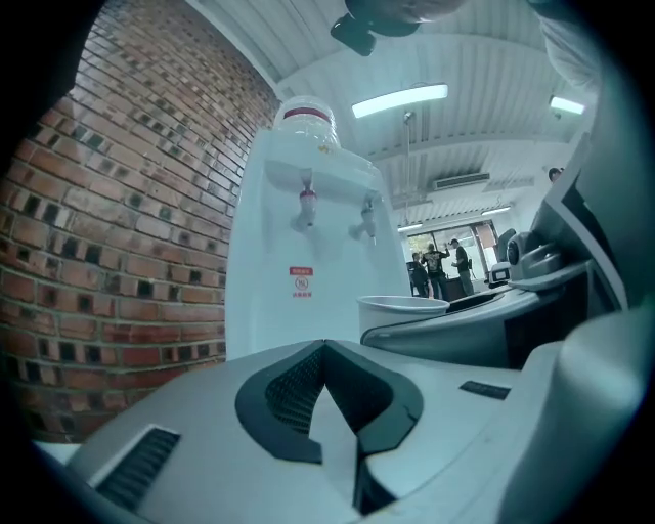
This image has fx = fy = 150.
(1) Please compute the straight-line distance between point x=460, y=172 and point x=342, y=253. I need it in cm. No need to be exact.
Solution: Approximately 416 cm.
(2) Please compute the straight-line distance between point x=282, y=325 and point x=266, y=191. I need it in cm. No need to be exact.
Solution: Approximately 19 cm.
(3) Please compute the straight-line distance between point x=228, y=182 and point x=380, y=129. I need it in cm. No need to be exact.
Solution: Approximately 242 cm.
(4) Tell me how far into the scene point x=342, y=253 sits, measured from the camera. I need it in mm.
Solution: Approximately 252 mm.
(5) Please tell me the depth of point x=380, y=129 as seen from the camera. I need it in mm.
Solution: Approximately 1869 mm.
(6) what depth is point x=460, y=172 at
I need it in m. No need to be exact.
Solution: Approximately 2.54 m.
